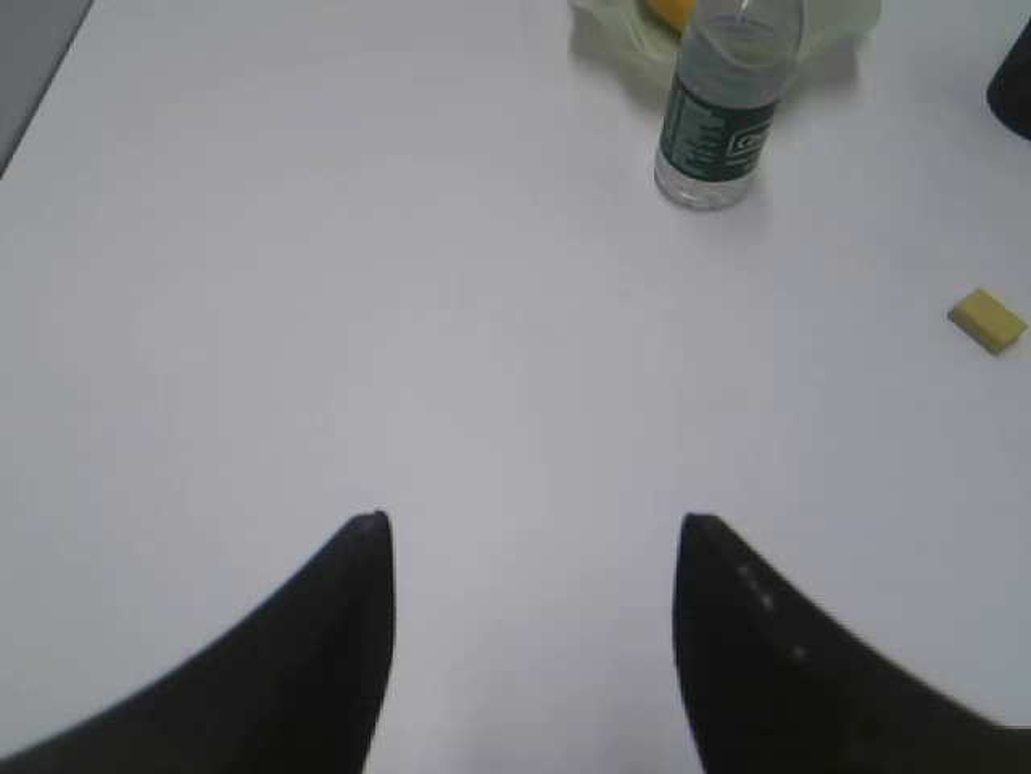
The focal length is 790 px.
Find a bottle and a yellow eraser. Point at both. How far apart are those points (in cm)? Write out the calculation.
Bottle: pixel (738, 47), depth ~ 39.0 cm
Yellow eraser: pixel (993, 326), depth ~ 41.9 cm
Difference across the image ~ 19.5 cm
Depth difference = 41.9 - 39.0 = 2.9 cm
Straight-line distance = sqrt(difference across the image**2 + depth difference**2) = sqrt(19.5**2 + 2.9**2) = 19.7 cm
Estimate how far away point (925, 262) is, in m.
0.46
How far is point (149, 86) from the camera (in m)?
0.52
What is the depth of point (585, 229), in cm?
46.4
